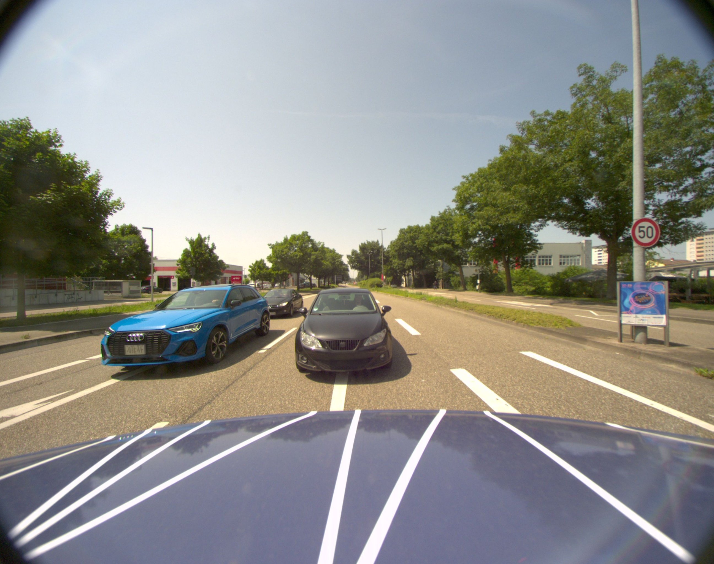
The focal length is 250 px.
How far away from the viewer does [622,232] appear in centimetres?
1718

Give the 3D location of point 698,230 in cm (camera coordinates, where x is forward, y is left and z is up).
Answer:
(1528, -2075, 333)

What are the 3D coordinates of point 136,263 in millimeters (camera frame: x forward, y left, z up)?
(30165, 26679, 2618)

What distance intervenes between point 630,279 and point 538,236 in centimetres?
1085

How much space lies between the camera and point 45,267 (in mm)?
10018

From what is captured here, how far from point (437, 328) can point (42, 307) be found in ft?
83.1

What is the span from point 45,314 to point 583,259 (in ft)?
326

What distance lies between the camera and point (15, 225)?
888 centimetres

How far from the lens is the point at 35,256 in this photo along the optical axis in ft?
34.9

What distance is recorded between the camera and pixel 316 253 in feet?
136

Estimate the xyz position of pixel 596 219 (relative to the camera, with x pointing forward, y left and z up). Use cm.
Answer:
(1683, -1596, 440)

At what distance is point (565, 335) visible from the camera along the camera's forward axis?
6.46m

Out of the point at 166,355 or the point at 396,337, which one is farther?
the point at 396,337

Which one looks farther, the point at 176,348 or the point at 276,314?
the point at 276,314

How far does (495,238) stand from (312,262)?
1215 inches

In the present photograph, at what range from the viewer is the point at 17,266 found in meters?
9.94

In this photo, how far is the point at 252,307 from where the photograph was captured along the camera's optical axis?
278 inches

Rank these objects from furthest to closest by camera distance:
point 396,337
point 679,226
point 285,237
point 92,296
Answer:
point 285,237
point 92,296
point 679,226
point 396,337

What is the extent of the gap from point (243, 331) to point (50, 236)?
10295 mm

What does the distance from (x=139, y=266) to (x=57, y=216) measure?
87.8 ft

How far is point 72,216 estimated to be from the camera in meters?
10.2

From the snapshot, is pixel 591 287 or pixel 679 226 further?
pixel 591 287

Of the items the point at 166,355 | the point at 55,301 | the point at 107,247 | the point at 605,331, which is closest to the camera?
the point at 166,355
